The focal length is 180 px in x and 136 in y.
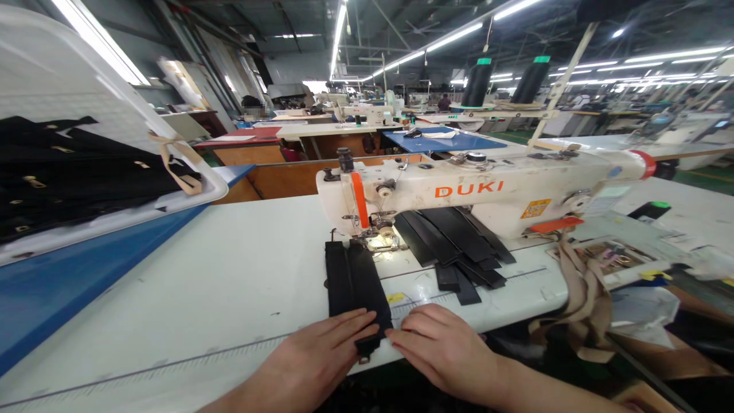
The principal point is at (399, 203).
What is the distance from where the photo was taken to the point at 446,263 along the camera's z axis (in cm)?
32.4

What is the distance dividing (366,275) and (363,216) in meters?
0.17

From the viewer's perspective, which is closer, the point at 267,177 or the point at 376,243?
the point at 376,243

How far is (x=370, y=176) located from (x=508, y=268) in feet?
1.05

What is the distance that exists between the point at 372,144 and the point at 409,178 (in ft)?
5.97

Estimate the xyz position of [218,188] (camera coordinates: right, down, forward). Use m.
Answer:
(-0.508, -0.056, 0.518)

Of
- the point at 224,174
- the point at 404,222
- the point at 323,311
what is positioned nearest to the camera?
the point at 323,311

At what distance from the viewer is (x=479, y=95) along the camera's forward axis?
1.587ft

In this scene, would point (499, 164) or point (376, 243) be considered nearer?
point (499, 164)

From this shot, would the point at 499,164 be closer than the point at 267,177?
Yes

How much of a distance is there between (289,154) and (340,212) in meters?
1.61

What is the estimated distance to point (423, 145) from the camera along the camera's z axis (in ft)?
4.38

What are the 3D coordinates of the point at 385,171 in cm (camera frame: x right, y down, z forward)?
(-1.8, -5.6, 24.6)

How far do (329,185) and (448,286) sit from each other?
273 millimetres

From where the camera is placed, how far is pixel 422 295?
0.29m

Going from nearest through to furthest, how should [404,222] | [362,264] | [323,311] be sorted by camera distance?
[323,311] → [362,264] → [404,222]

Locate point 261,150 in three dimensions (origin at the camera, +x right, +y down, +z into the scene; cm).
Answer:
(-108.2, -55.4, 144.9)

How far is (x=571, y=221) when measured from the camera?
366 millimetres

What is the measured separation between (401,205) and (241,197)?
94.9 cm

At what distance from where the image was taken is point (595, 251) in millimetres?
377

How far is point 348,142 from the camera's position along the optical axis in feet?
6.33

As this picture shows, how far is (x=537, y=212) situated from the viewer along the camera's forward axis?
1.129 ft

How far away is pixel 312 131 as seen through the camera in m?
1.60
